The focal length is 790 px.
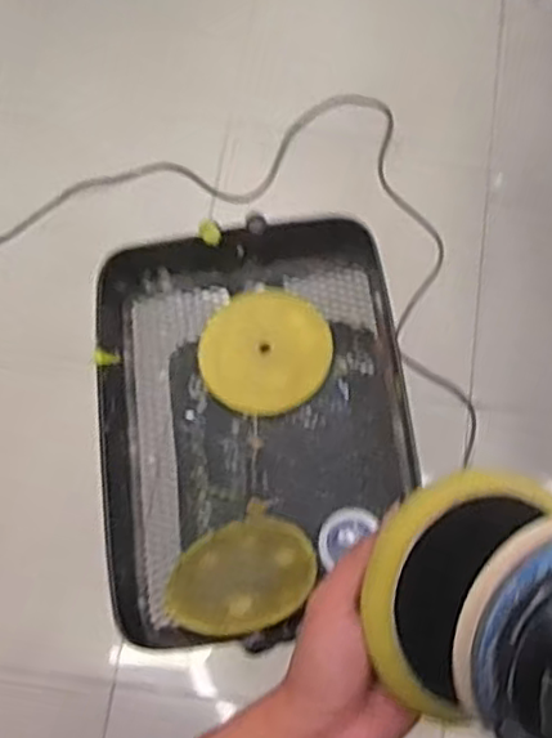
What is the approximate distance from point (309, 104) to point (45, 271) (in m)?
0.709

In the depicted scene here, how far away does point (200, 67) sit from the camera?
1.896 metres

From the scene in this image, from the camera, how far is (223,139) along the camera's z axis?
185.0 cm

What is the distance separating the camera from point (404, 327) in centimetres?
167.2

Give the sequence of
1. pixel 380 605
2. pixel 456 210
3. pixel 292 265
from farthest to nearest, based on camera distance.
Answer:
pixel 456 210
pixel 292 265
pixel 380 605

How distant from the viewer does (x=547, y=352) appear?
5.352 ft

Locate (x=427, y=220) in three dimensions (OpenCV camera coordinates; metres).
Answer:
(0.347, -0.335, 1.748)

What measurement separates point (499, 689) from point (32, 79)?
1919mm

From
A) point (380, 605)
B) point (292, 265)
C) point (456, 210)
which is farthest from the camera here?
point (456, 210)

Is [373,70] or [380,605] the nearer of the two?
[380,605]

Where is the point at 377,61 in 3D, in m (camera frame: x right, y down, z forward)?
(0.247, -0.733, 1.860)

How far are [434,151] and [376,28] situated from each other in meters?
0.359

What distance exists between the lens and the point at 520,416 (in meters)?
1.629

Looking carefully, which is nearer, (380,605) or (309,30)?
(380,605)

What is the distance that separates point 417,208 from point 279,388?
3.359 feet

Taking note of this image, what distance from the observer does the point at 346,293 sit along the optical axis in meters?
0.929

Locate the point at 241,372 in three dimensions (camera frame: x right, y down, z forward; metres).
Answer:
(-0.035, 0.004, 0.883)

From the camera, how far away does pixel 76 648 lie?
1.658 metres

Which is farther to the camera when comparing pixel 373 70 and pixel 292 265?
pixel 373 70

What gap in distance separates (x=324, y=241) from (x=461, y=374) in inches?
28.16

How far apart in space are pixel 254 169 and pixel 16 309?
0.615 metres

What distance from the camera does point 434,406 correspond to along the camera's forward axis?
1574 mm

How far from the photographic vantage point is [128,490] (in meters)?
0.887
